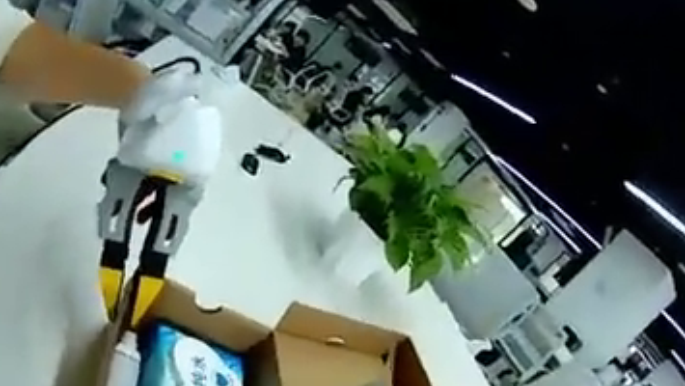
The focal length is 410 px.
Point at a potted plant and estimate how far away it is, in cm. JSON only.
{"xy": [400, 197], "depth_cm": 81.0}
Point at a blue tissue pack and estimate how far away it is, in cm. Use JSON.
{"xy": [190, 383], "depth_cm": 31.3}
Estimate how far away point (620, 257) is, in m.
4.910
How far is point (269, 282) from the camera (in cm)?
67.1
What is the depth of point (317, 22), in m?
4.829
